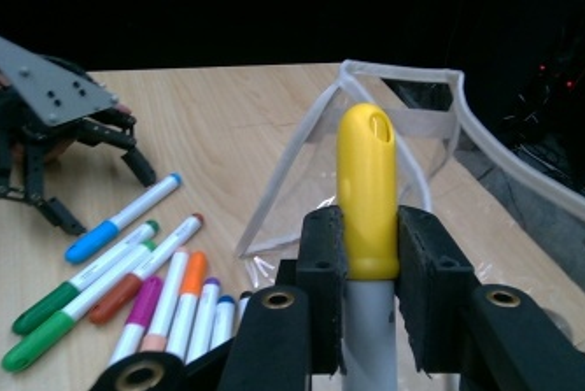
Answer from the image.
- From which side of the photo should a sideways-moving cover start so that the yellow marker at (x=365, y=141) stays visible longer than the purple marker at (x=146, y=300), left or right?
- Left
- If the yellow marker at (x=365, y=141) and the purple marker at (x=146, y=300) swapped places, which way would the yellow marker at (x=365, y=141) have to move across the image, left or right?
- Left
